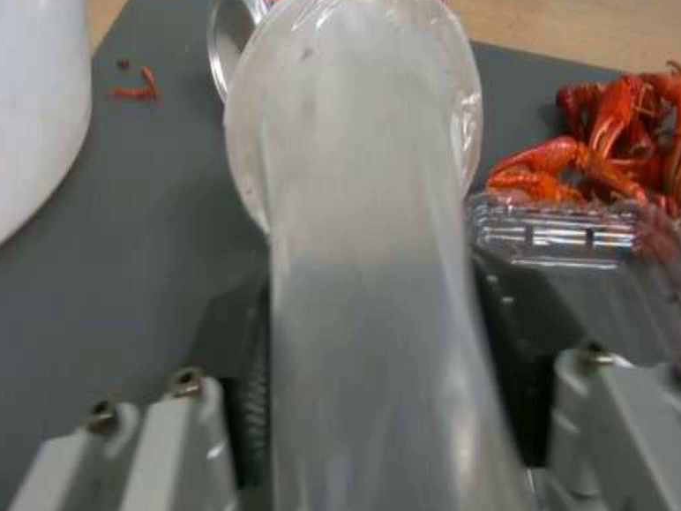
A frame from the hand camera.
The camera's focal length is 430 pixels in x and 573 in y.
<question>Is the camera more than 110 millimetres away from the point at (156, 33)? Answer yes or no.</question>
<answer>Yes</answer>
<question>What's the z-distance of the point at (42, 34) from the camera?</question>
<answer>About 13.6 centimetres</answer>
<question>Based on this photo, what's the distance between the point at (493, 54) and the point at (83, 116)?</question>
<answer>About 28.4 centimetres</answer>
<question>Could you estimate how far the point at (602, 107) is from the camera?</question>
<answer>About 24.5 centimetres</answer>
